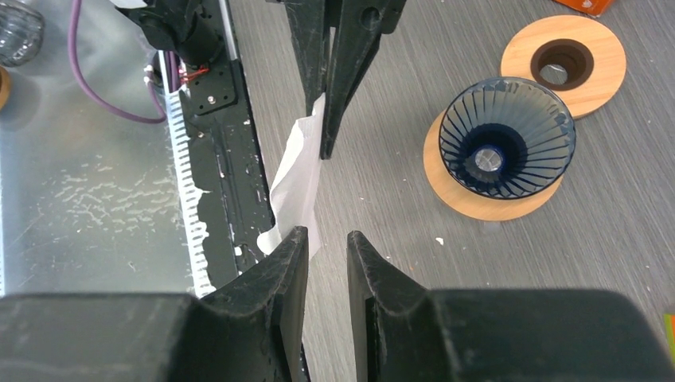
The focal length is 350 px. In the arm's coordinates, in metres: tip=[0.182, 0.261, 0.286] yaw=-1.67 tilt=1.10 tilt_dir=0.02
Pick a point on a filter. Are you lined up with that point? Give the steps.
Filter: at (507, 137)
Going straight down, the gripper lands at: (379, 256)
Error right in the picture ≈ 0.127 m
Error up in the picture ≈ 0.102 m
Picture right, in the arm's axes = (cos(yaw), sin(yaw)) = (cos(-1.67), sin(-1.67)) = (-0.099, -0.995)
Picture up, in the arm's axes = (-sin(yaw), cos(yaw)) = (0.995, -0.099)
Move = error right × picture right + error up × picture up = 0.127 × (-0.099, -0.995) + 0.102 × (0.995, -0.099) = (0.089, -0.136) m
Target = tip + move = (0.182, 0.261) + (0.089, -0.136) = (0.271, 0.125) m
Distance to move = √(0.089² + (-0.136)²) = 0.163 m
Lined up (within 0.02 m)? 0.163 ≥ 0.02, so no
